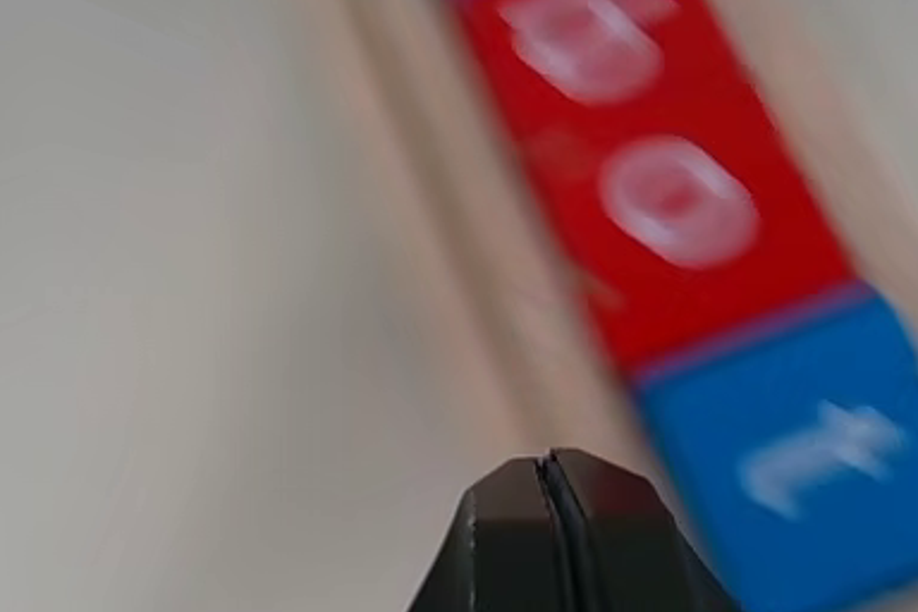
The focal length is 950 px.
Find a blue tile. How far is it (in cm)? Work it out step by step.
Position in the image: (833, 481)
Edges: (766, 341), (886, 590)
Size in pixels = √((886 - 766)² + (590 - 341)²) = 276 px
True size ≈ 3.0 cm
Distance = focal length · true size / size in pixels = 950 · 3.0 / 276 = 10.3 cm
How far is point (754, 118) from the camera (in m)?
0.116
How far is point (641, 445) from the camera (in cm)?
10.8
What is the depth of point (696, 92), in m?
0.117
